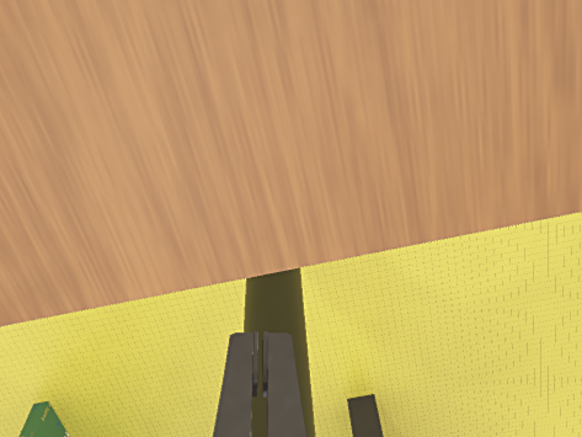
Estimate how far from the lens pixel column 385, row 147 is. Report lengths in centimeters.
29.4 centimeters
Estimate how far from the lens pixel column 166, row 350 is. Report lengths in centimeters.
142.2 centimeters
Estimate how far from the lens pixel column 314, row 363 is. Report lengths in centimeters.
146.3 centimeters
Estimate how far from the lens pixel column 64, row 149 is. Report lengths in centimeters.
28.7 centimeters
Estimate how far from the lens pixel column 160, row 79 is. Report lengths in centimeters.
27.1 centimeters
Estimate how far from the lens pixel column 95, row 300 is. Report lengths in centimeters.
33.7 centimeters
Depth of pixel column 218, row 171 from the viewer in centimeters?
29.7 centimeters
